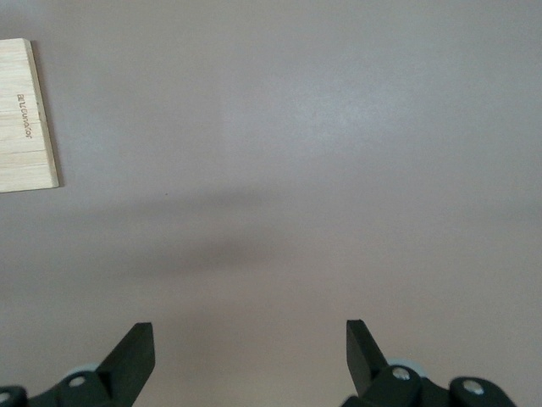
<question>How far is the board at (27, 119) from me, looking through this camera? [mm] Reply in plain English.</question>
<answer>523 mm.</answer>
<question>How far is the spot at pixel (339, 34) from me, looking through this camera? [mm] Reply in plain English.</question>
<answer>515 mm.</answer>
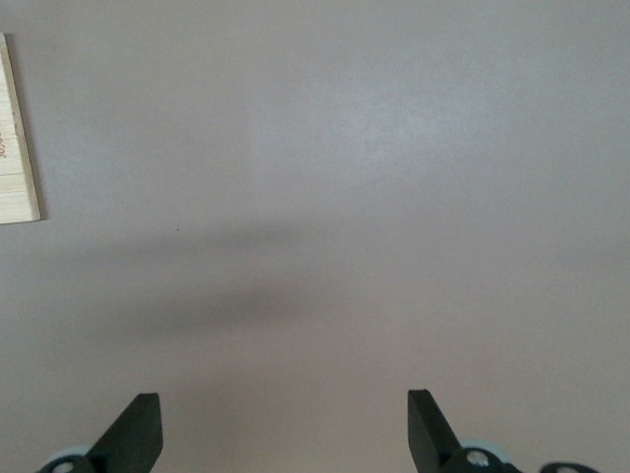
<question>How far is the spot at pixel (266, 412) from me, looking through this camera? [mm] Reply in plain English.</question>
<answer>611 mm.</answer>
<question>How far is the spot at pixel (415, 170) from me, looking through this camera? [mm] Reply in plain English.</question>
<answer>550 mm.</answer>
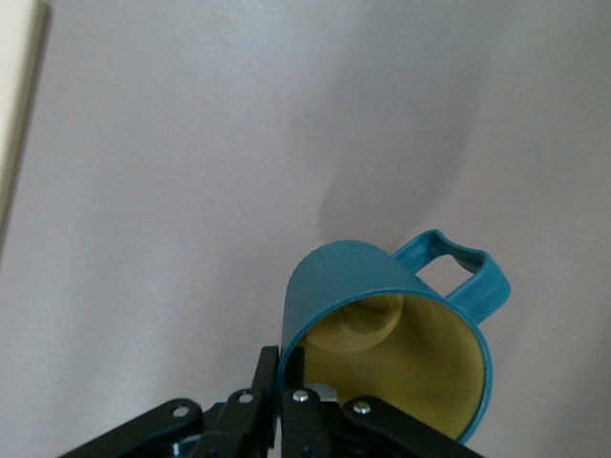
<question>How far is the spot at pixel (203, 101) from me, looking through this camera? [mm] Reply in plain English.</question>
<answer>270 mm.</answer>
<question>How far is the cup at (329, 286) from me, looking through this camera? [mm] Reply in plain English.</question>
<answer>148 mm.</answer>
